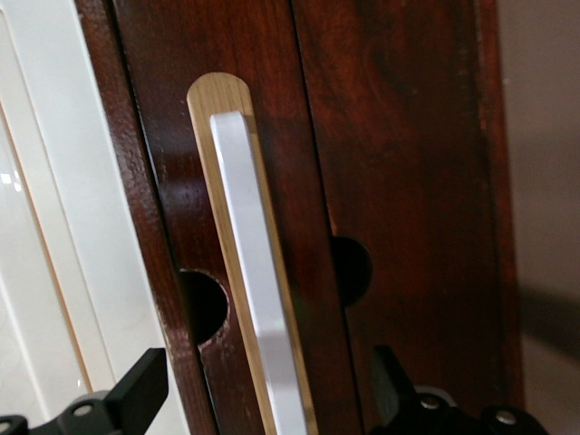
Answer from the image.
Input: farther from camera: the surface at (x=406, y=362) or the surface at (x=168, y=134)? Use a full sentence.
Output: Between the surface at (x=168, y=134) and the surface at (x=406, y=362), the one that lies farther from the camera is the surface at (x=406, y=362).
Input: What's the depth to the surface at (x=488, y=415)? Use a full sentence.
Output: The range from the camera to the surface at (x=488, y=415) is 3.8 in.
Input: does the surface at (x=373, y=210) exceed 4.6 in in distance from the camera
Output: yes
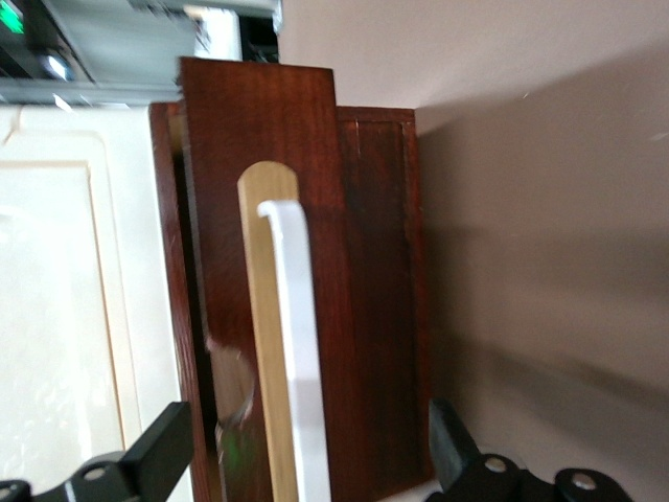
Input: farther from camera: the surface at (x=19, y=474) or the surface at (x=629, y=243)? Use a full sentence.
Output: Between the surface at (x=629, y=243) and the surface at (x=19, y=474), the one that lies farther from the camera is the surface at (x=19, y=474).
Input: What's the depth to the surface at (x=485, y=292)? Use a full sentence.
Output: The range from the camera to the surface at (x=485, y=292) is 11.1 in.
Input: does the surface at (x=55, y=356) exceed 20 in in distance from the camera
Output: no
